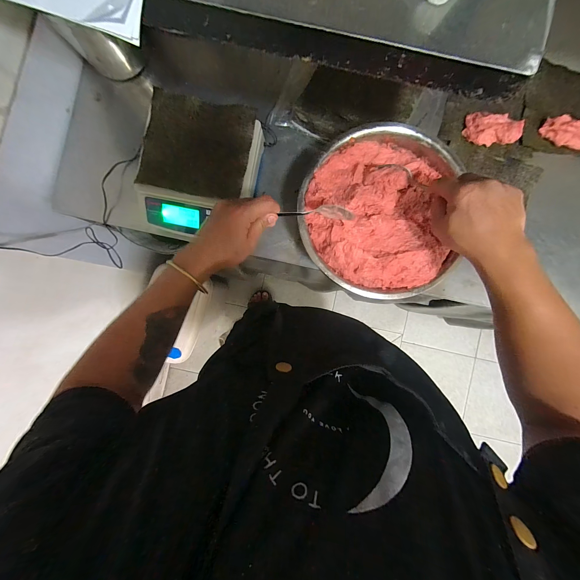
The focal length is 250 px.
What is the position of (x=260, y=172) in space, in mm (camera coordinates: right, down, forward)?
(-63, -248, 534)

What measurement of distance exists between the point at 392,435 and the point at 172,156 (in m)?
0.553

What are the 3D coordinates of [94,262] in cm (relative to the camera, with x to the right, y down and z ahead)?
(-52.7, -7.5, 68.4)

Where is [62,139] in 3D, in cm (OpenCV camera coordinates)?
(-48.5, -32.2, 54.0)

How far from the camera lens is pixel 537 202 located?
0.534m

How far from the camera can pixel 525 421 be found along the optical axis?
1.014 feet

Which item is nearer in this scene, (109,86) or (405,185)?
(405,185)

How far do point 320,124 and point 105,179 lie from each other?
0.450 m

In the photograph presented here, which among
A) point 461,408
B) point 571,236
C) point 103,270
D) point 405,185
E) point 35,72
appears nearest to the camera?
point 405,185

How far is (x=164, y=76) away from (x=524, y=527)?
33.93 inches

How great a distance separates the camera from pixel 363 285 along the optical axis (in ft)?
1.409

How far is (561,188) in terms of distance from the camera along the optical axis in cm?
52.1

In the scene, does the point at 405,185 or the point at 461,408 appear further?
the point at 461,408

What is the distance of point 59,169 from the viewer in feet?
1.800

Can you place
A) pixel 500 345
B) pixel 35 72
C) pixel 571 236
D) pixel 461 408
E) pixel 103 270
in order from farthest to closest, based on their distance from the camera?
pixel 461 408, pixel 103 270, pixel 571 236, pixel 35 72, pixel 500 345

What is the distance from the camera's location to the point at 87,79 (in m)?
0.546

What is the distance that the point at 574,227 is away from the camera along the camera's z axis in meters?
0.534

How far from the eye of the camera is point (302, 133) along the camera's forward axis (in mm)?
535

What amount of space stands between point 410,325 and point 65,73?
1.503m

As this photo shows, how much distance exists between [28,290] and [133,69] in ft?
1.771

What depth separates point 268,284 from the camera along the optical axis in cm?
133.9

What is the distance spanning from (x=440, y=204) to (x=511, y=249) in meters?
0.101

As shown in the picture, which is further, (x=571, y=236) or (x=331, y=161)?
(x=571, y=236)
